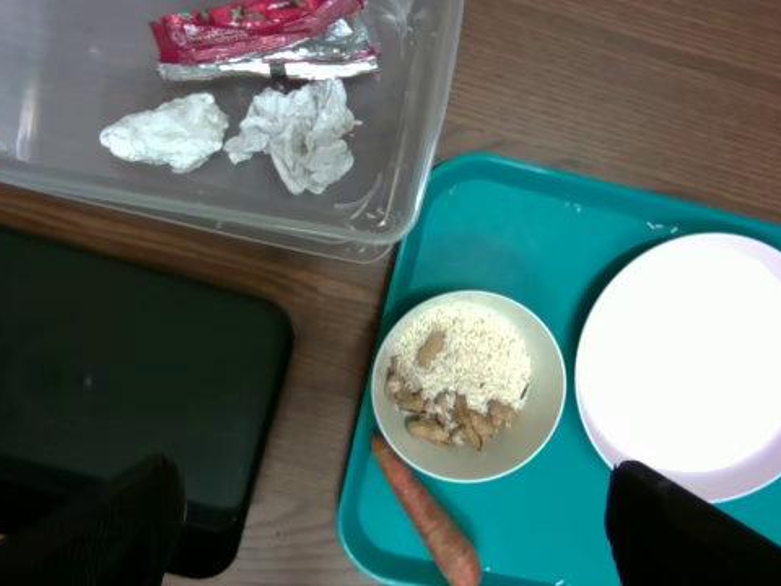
[request] Toward which side of the frame must the red-and-silver wrapper be moved to get to the bowl near (451,463)? Say left or right.
[reply] right
[request] is a 0.055 m opening between the fingers wide enough for the bowl near (451,463)? Reply YES or NO.
[reply] NO
[request] Which way along the image's horizontal axis does the red-and-silver wrapper need to go to meet the black tray near (72,360)? Reply with left or right.
[reply] left
[request] In the image, is the red-and-silver wrapper up or down from the teal tray near (527,233)?
[reply] up
[request] Taking the teal tray near (527,233) as the fixed target, in which direction, right or left, must the red-and-silver wrapper travel within the frame?
[reply] right
[request] In the wrist camera image, which vertical direction is the teal tray near (527,233) from the black tray near (72,360)? Reply with down or up.
[reply] up
[request] Which vertical direction in the frame gets the teal tray near (527,233) over to the bowl near (451,463)?
[reply] down
